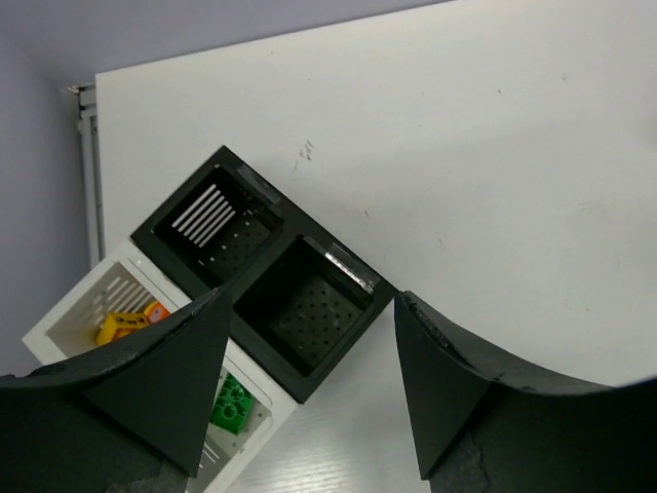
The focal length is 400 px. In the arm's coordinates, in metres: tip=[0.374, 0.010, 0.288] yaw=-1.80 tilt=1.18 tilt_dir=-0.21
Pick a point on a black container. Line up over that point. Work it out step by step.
Black container: pixel (304, 297)
Where the gripper would land: (336, 343)
Offset right in the picture: about -0.033 m
Offset up in the picture: about 0.046 m
Picture right, in the arm's axes = (cos(yaw), sin(yaw)) = (cos(-1.80), sin(-1.80)) = (-0.227, -0.974)
Picture up, in the arm's axes = (-sin(yaw), cos(yaw)) = (0.974, -0.227)
Move = offset right * picture right + offset up * picture up = -0.033 * (-0.227, -0.974) + 0.046 * (0.974, -0.227) = (0.052, 0.022) m
Target = tip + move = (0.374, 0.010) + (0.052, 0.022) = (0.426, 0.032) m
Length of the move = sqrt(0.052^2 + 0.022^2) = 0.056 m
Lined up to begin with (within 0.02 m)? 0.056 >= 0.02, so no
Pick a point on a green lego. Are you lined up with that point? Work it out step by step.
Green lego: pixel (233, 405)
Where the gripper would land: (336, 343)
Offset right in the picture: about -0.093 m
Offset up in the picture: about -0.057 m
Picture right, in the arm's axes = (cos(yaw), sin(yaw)) = (cos(-1.80), sin(-1.80)) = (-0.227, -0.974)
Picture up, in the arm's axes = (-sin(yaw), cos(yaw)) = (0.974, -0.227)
Move = offset right * picture right + offset up * picture up = -0.093 * (-0.227, -0.974) + (-0.057) * (0.974, -0.227) = (-0.034, 0.104) m
Target = tip + move = (0.374, 0.010) + (-0.034, 0.104) = (0.340, 0.114) m
Length of the move = sqrt((-0.034)^2 + 0.104^2) = 0.109 m
Lined up (within 0.02 m)? 0.109 >= 0.02, so no
